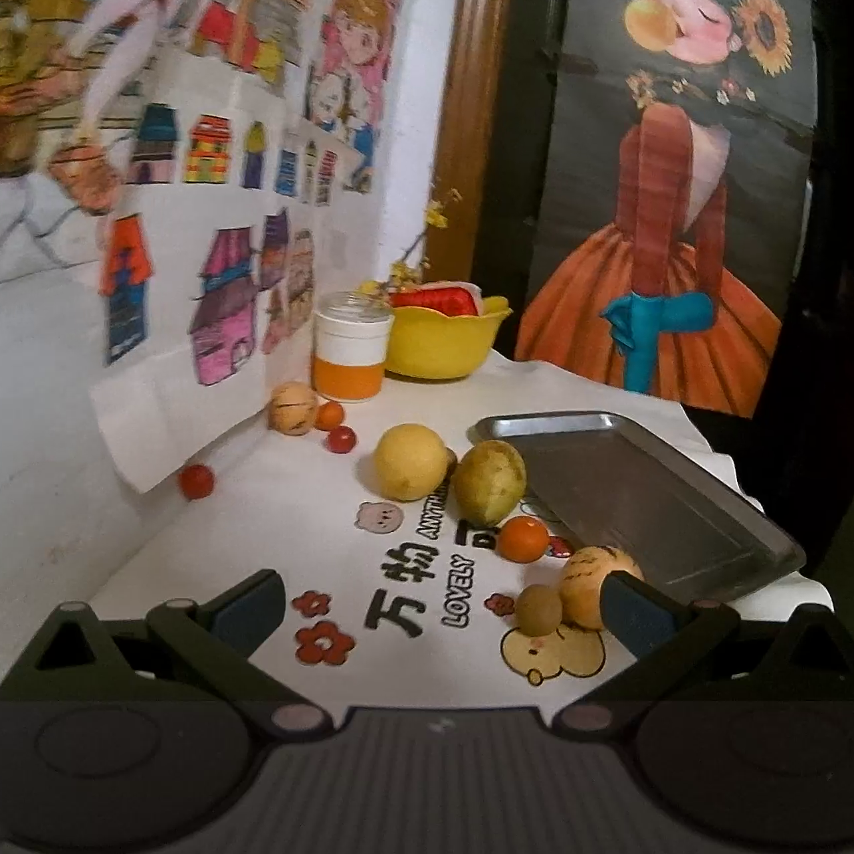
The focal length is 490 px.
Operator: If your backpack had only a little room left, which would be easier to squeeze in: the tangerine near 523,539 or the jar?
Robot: the tangerine
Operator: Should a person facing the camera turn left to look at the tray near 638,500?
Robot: yes
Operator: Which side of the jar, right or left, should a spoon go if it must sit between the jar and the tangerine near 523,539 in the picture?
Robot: right
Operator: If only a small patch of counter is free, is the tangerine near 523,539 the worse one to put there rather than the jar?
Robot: no
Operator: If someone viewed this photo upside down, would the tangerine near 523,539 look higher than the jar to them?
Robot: yes
